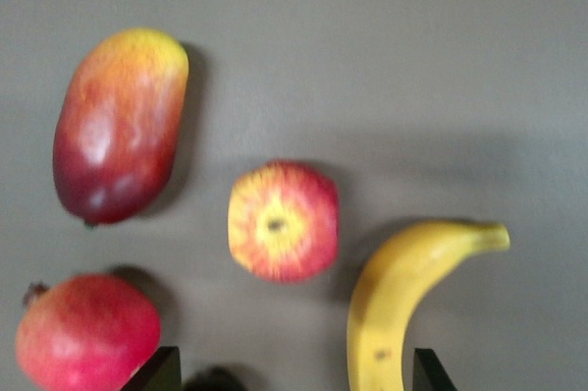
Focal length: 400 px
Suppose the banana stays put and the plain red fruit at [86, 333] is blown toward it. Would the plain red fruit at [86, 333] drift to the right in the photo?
Yes

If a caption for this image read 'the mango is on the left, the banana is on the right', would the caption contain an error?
No

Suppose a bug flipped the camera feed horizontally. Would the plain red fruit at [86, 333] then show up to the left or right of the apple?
Right

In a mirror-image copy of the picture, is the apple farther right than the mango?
No

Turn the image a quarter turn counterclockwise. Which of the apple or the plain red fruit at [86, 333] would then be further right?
The plain red fruit

